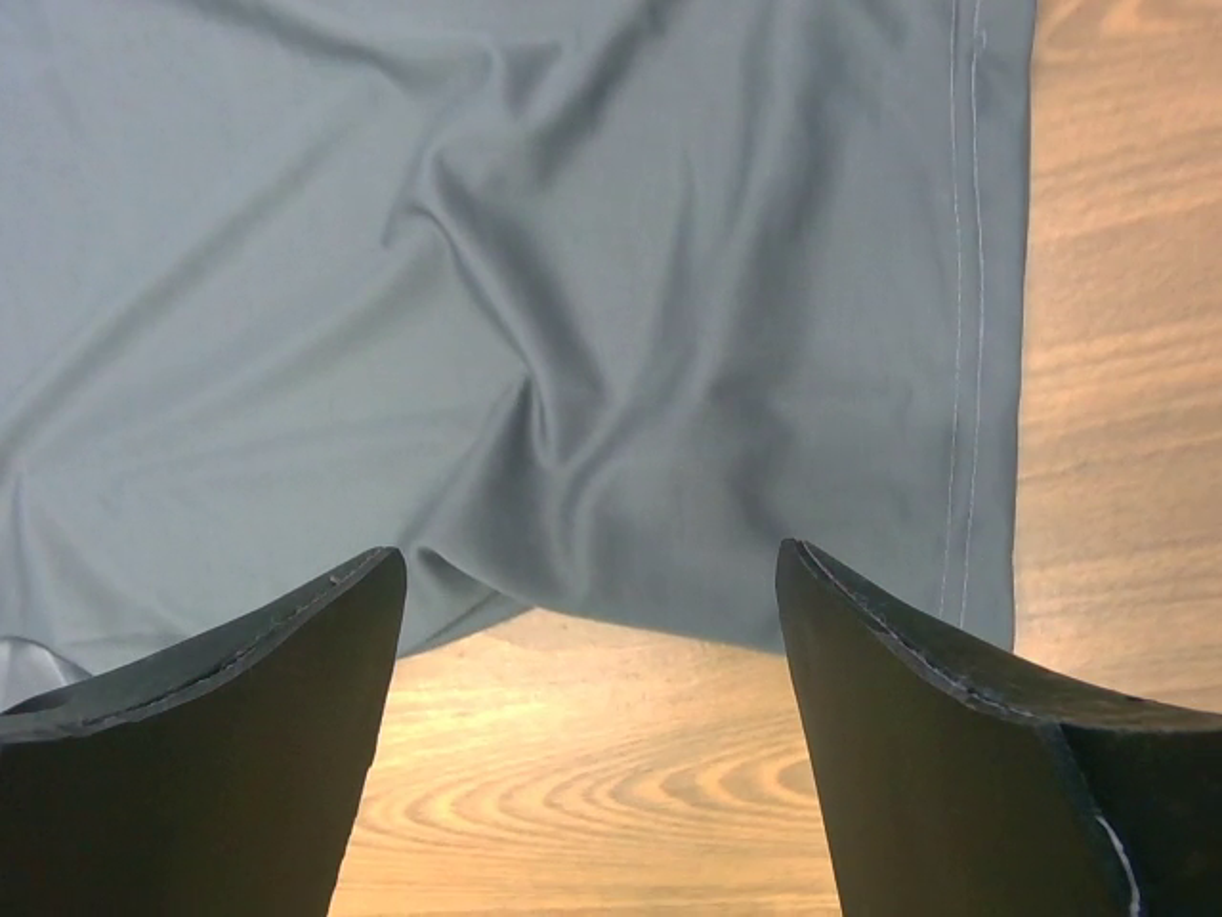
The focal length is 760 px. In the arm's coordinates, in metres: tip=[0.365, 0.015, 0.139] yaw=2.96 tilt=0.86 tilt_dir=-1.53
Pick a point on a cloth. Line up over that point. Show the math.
Cloth: at (579, 304)
Where the gripper would land: (686, 505)
Offset right in the image ≈ -0.035 m
Offset up in the image ≈ 0.070 m
Image right, in the arm's axes = (cos(yaw), sin(yaw)) = (cos(2.96), sin(2.96)) = (-0.984, 0.181)
Image up, in the arm's axes = (-sin(yaw), cos(yaw)) = (-0.181, -0.984)
Move = offset right × image right + offset up × image up = -0.035 × (-0.984, 0.181) + 0.070 × (-0.181, -0.984) = (0.022, -0.075) m
New position = tip + move = (0.365, 0.015) + (0.022, -0.075) = (0.387, -0.060) m
Distance to move = √(0.022² + (-0.075)²) = 0.078 m
Lined up before moving (within 0.02 m)? 0.078 ≥ 0.02, so no
